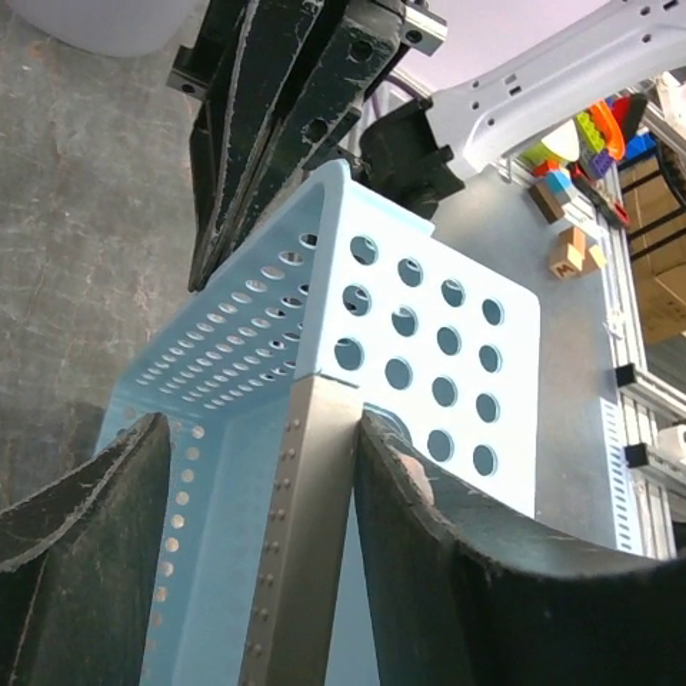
Input: How far sideways must you move the gripper to be aligned with the basket at [342, 300]? Answer in millimetres. Format: JSON Positive means right.
Output: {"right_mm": 21}
Input: From the tips of the fingers, how far forward along the approach axis is the basket at [342, 300]? Answer in millimetres. Format: JSON
Output: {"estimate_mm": 22}
